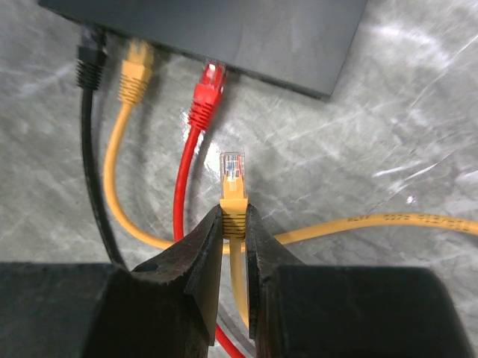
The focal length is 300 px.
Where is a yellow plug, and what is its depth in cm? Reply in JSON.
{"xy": [137, 72], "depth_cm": 15.4}
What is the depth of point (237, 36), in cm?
13.5
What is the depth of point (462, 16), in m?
0.138
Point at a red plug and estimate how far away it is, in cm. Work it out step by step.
Location: (208, 91)
Opposite edges: (199, 129), (215, 63)
Apparent size = sqrt((215 - 199)^2 + (129 - 63)^2) = 68 px
Actual size ≈ 3.4 cm
Depth = focal length * actual size / apparent size = 300 * 3.4 / 68 = 15.0 cm
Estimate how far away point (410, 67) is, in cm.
14.5
